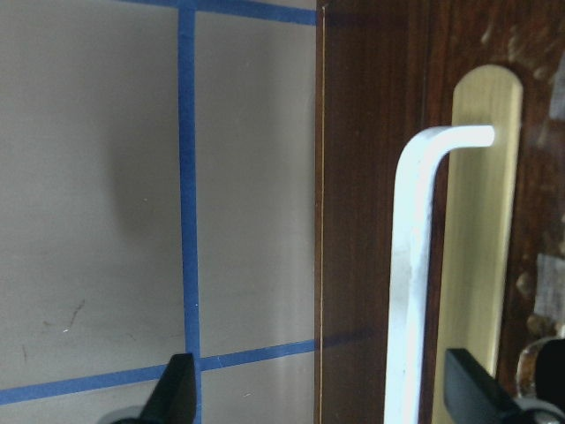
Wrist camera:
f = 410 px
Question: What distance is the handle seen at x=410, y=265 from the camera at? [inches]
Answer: ~5.7 inches

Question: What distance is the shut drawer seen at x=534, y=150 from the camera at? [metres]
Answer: ~0.130 metres

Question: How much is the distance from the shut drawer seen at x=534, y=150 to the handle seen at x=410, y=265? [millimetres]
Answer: ~54 millimetres

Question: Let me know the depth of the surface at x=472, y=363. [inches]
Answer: ~5.2 inches

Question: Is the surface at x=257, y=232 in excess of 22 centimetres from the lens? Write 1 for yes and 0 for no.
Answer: 1

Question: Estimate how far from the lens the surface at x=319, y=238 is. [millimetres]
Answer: ~301 millimetres

